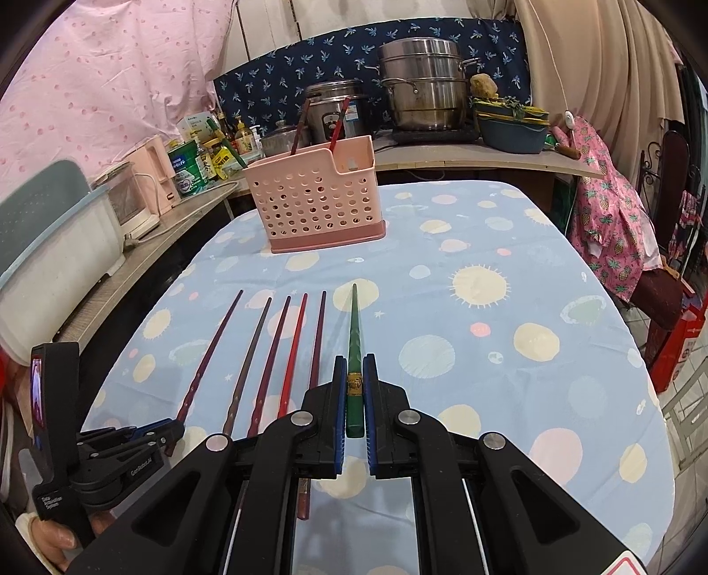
Quick one: the spot at (208, 387) nearer the lens than the spot at (176, 213)?
Yes
Out of the spot at (255, 447) and the spot at (327, 246), which one is the farther away?
The spot at (327, 246)
For the spot at (265, 241) and the spot at (299, 269), whose distance to the camera is larger?
The spot at (265, 241)
What's the distance from my viewpoint to the spot at (358, 257)?
365mm
